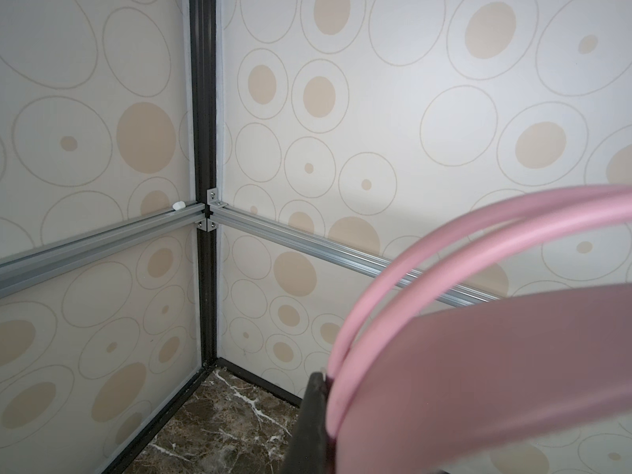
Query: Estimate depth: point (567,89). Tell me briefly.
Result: Around 32.0cm.
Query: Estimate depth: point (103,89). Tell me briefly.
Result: Around 38.1cm.
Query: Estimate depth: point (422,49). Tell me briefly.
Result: Around 36.7cm.
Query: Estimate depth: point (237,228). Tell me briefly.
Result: Around 56.8cm.
